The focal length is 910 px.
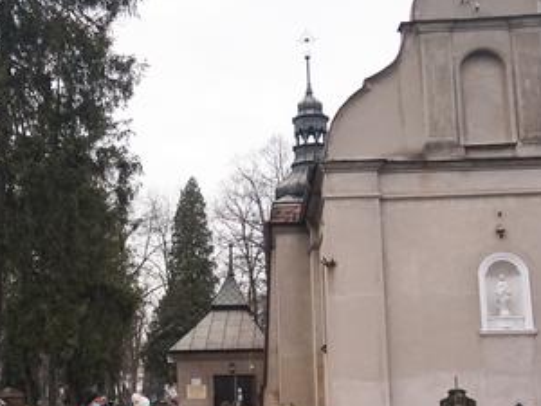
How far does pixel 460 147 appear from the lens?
65.0 feet

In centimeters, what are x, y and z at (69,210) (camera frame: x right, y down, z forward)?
(-453, 16, 2021)

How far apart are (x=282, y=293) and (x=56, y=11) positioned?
394 inches

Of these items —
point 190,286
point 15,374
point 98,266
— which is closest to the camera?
point 98,266

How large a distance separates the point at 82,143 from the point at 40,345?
15.4 meters

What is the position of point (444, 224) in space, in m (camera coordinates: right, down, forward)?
(3.63, 0.47, 19.54)

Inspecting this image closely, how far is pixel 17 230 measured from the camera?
64.0 ft

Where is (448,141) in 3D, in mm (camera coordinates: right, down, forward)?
(3729, -1282, 19797)

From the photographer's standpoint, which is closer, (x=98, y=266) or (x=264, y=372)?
(x=98, y=266)

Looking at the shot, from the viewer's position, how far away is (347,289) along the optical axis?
18889 millimetres

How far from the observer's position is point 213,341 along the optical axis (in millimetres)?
35817

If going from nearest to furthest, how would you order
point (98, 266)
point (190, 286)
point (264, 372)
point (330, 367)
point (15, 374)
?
1. point (330, 367)
2. point (98, 266)
3. point (264, 372)
4. point (15, 374)
5. point (190, 286)

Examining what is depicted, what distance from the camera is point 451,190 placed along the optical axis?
19594 mm

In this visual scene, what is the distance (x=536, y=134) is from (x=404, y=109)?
2.78m

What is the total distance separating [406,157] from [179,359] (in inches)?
739

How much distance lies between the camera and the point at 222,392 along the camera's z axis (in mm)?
35475

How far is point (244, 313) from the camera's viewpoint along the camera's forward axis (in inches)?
1516

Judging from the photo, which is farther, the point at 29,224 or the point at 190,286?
the point at 190,286

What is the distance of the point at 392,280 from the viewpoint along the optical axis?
19192 mm

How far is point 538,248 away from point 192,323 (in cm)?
3659

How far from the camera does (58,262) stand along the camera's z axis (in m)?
20.4

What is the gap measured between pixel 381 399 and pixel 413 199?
4.27m

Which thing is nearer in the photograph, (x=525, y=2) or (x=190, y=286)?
(x=525, y=2)
